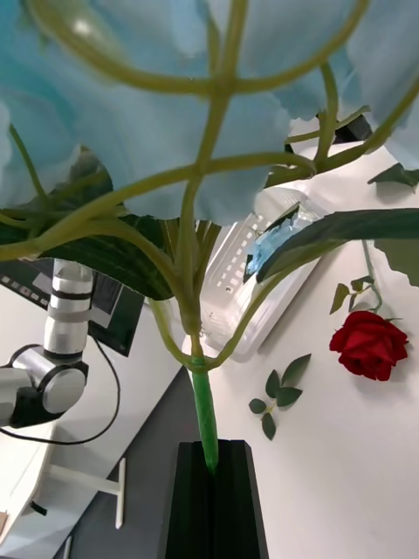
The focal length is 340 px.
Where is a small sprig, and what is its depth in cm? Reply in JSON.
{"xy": [283, 393], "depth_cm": 59.8}
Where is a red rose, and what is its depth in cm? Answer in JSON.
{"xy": [373, 346], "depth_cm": 42.3}
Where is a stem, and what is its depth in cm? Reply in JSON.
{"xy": [367, 255], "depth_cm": 58.8}
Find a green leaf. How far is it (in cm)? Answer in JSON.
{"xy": [296, 369], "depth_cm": 60.1}
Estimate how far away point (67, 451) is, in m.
2.943
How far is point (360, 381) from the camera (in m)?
0.482
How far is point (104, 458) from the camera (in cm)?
308.1
